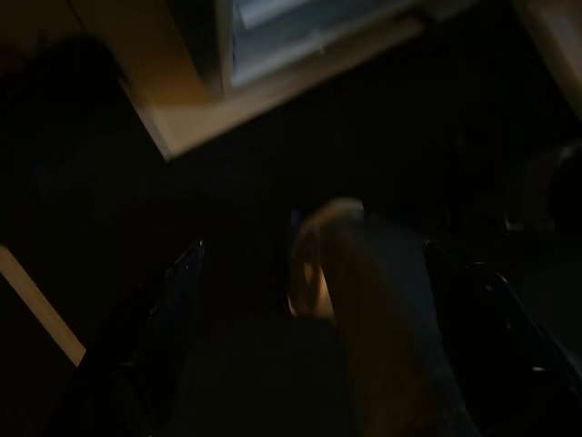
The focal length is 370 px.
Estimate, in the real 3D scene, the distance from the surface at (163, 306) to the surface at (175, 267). 1.4 cm
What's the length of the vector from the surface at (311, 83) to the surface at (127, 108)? 29.6 cm
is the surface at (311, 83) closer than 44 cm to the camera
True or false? false
